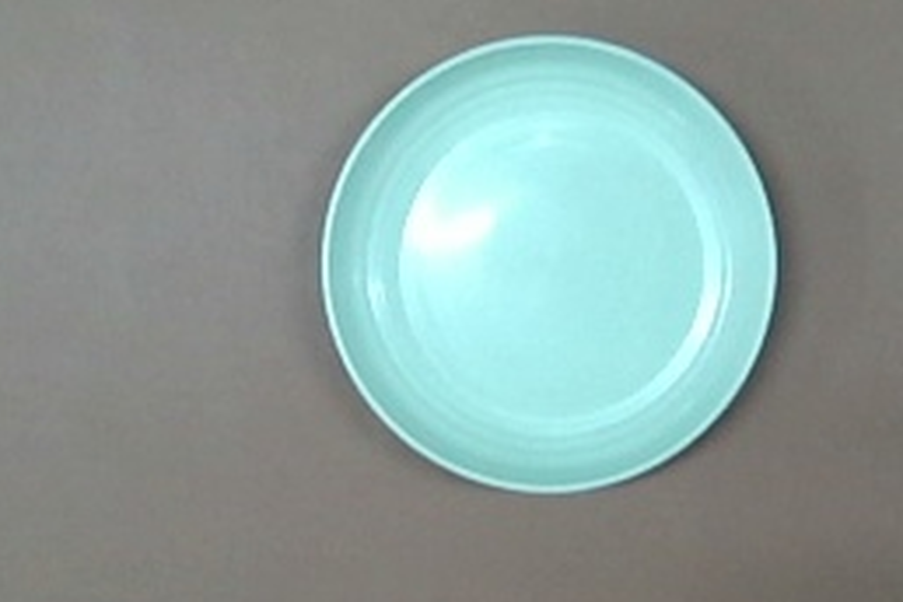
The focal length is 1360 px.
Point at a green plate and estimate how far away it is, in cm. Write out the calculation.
Location: (551, 260)
Edges: (389, 104), (708, 423)
Apparent size = √((708 − 389)² + (423 − 104)²) = 451 px
True size ≈ 19.9 cm
Distance = focal length × true size ÷ apparent size = 1360 × 19.9 ÷ 451 = 60.0 cm
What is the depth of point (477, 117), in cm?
60.9
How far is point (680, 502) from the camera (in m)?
0.626
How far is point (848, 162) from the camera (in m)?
0.611
